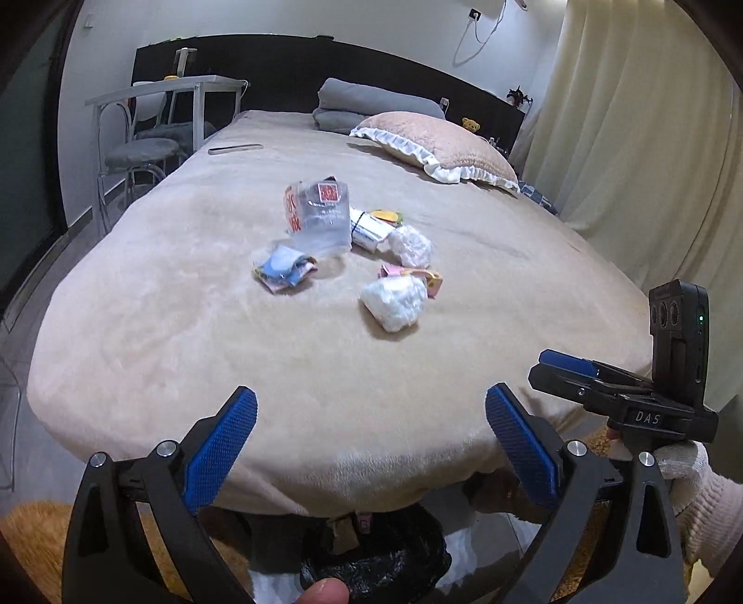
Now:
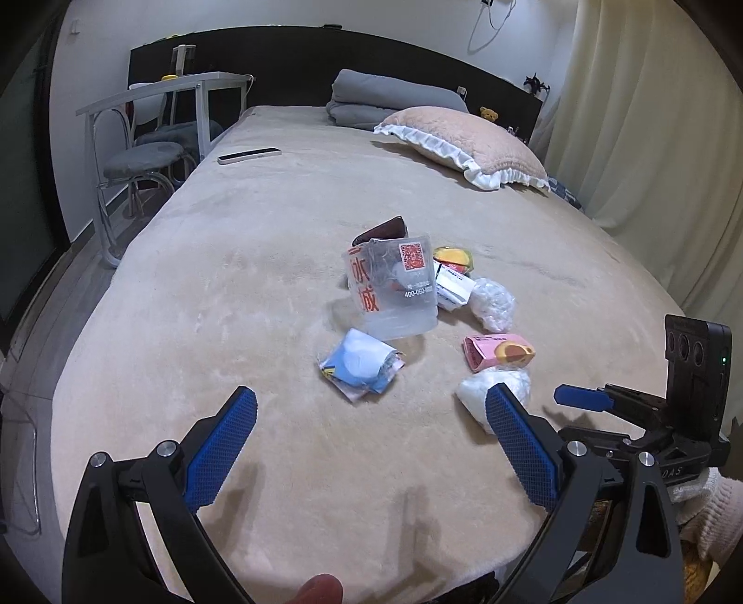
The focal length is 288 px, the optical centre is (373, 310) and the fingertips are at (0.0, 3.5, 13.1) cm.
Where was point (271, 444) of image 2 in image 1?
[206, 311]
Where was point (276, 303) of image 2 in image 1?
[235, 238]
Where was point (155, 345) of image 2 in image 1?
[141, 257]
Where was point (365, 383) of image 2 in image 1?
[282, 275]
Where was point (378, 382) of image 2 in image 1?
[292, 276]
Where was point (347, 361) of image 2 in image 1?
[272, 261]
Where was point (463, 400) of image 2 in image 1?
[365, 301]
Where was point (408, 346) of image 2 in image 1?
[330, 268]
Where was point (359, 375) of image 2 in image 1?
[278, 269]
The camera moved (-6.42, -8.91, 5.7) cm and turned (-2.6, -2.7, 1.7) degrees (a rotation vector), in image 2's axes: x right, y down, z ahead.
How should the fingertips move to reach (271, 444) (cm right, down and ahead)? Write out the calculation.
Match in image 1: (206, 311)
Lens distortion: too large to triangulate
Depth ≈ 15.9 cm
Right of the camera ≈ -6.4 cm
Down from the camera ≈ 8.4 cm
Offset = (right, down, depth) - fingertips = (-6.4, 8.4, 15.9) - (0.0, 3.5, 13.1) = (-6.4, 4.9, 2.8) cm
Is that point where the fingertips would close? no
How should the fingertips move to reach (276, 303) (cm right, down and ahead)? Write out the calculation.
Match in image 1: (235, 238)
Lens distortion: too large to triangulate
Depth ≈ 24.8 cm
Right of the camera ≈ -8.7 cm
Down from the camera ≈ -0.6 cm
Offset = (right, down, depth) - fingertips = (-8.7, -0.6, 24.8) - (0.0, 3.5, 13.1) = (-8.7, -4.1, 11.7) cm
Is that point where the fingertips would close? no
